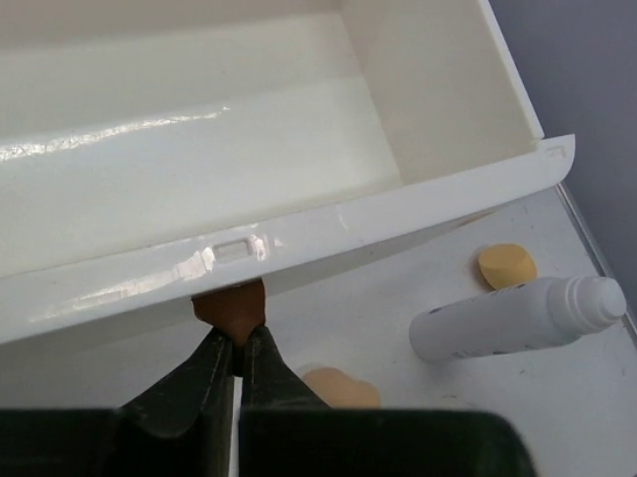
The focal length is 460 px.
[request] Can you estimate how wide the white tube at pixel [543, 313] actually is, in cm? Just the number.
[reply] 4.0
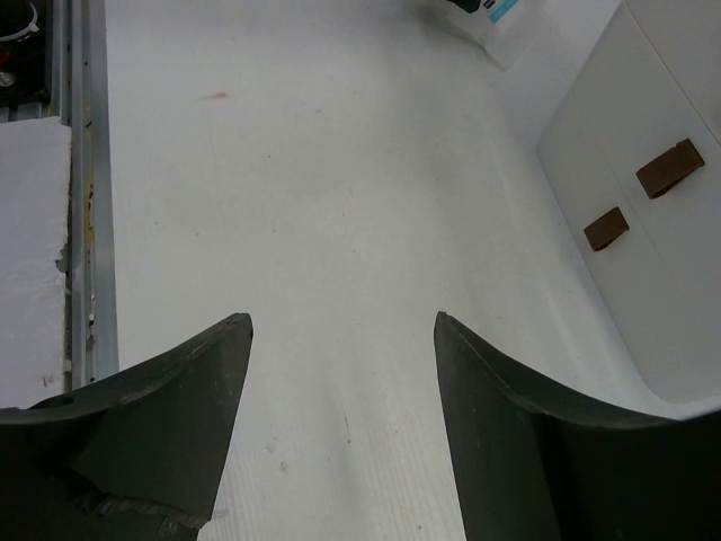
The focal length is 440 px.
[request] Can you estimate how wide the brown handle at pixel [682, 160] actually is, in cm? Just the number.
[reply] 2.0
